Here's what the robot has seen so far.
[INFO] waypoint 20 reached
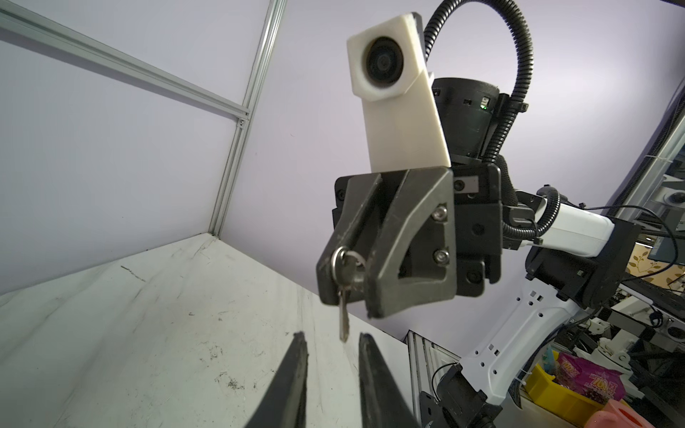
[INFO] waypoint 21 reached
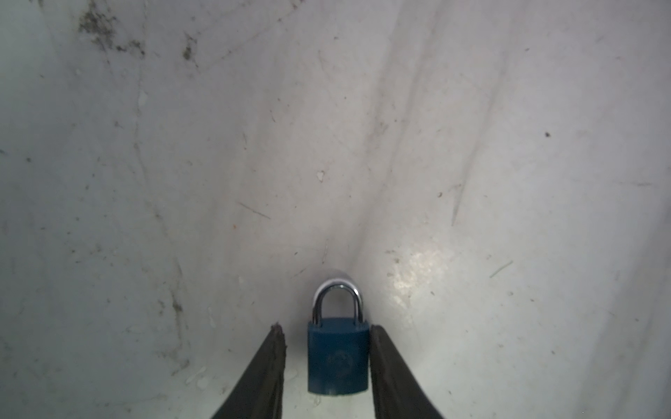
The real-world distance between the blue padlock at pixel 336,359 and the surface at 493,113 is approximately 11 centimetres.
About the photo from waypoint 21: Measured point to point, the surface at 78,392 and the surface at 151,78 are 13 centimetres apart.
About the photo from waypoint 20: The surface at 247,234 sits 84 centimetres from the camera.
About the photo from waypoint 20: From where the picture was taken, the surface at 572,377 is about 68 centimetres away.
